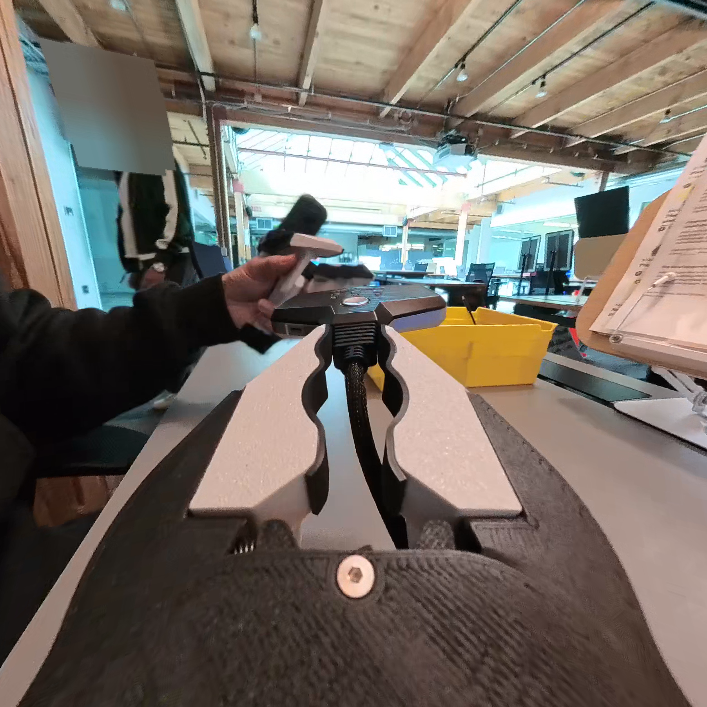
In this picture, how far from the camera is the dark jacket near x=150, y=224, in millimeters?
About 1223 mm
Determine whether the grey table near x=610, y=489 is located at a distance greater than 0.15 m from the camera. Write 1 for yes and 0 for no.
1
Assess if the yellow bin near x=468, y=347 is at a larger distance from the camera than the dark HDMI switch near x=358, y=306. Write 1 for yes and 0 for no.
1
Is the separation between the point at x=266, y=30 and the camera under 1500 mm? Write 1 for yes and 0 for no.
0
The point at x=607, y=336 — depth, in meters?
About 0.395 m
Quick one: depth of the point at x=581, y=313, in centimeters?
About 43.8 cm
